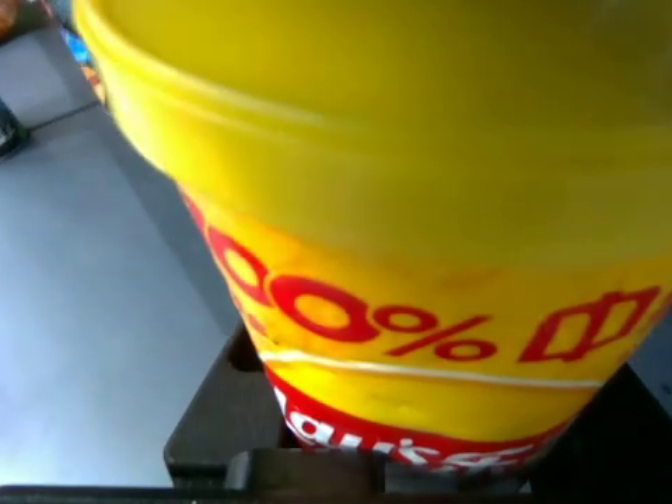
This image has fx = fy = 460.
Question: Along the optical axis, what's the offset from the spot at pixel x=671, y=361 to the spot at pixel x=157, y=248? Tell me briefly.
Answer: The spot at pixel x=157, y=248 sits 11.8 cm further back.

Question: The spot at pixel x=23, y=129: less than 20 cm from camera?
Answer: no

Question: What distance separates the spot at pixel x=6, y=60 from the spot at pixel x=671, y=361? Tell me briefly.
Answer: 62.2 cm

Question: Would you say the spot at pixel x=18, y=242 sits under 20 cm away from the camera?
Answer: no

Question: Tell me the distance between the camera and the spot at pixel x=76, y=331. Tell me briefly.
Answer: 27.5 cm from the camera.

Question: Estimate the distance from the camera to the spot at pixel x=179, y=314. Tell me briefly.
Answer: Around 27.4 cm.

Question: What's the depth of the spot at pixel x=6, y=60 in this frame? Tell me briefly.
Answer: The depth is 49.8 cm.

